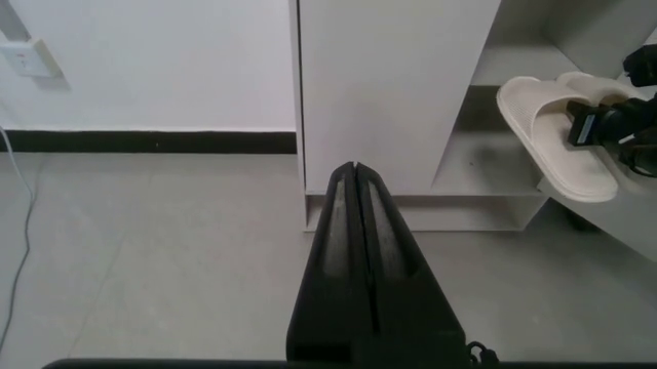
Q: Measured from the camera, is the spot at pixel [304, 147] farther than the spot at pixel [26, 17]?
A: no
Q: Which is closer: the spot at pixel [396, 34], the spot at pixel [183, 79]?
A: the spot at pixel [396, 34]
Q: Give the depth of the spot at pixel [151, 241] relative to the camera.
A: about 705 mm
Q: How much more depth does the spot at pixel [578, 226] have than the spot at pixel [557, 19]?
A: about 174 mm
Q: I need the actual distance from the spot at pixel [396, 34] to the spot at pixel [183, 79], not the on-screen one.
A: about 508 mm
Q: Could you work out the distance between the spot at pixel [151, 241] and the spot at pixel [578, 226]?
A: about 968 mm
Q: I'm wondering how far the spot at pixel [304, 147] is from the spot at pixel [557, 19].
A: about 524 mm
